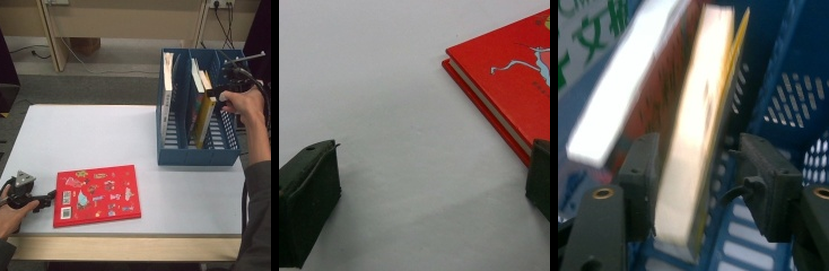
(1) Let me know the depth of the spot at (x=560, y=108). In centimetres, please. Roughly is fine. Write numbers in words.
Solution: Eighteen centimetres.
(2) Let me know the depth of the spot at (x=822, y=168). In centimetres, please. Roughly is fine. Write numbers in words.
Solution: Twenty-six centimetres.
(3) Let me know the depth of the spot at (x=596, y=13). In centimetres, please. Roughly is fine. Write numbers in words.
Solution: Seventeen centimetres.
(4) Let me know the depth of the spot at (x=787, y=238). In centimetres, please. Roughly is fine. Write numbers in words.
Solution: Eight centimetres.
(5) Let me know the depth of the spot at (x=759, y=237). In centimetres, please. Roughly is fine. Write numbers in words.
Solution: Thirty centimetres.
(6) Let me know the depth of the spot at (x=582, y=107). In centimetres, please. Roughly is fine. Write numbers in words.
Solution: Twenty centimetres.
(7) Would the spot at (x=708, y=44) be more than 6 centimetres from the camera in this shot? (Y/N)
Solution: Y.
(8) Measure the spot at (x=560, y=108) to the spot at (x=582, y=107), straight line. In centimetres, please. Roughly is fine. Write numbers in words.
Solution: Two centimetres.
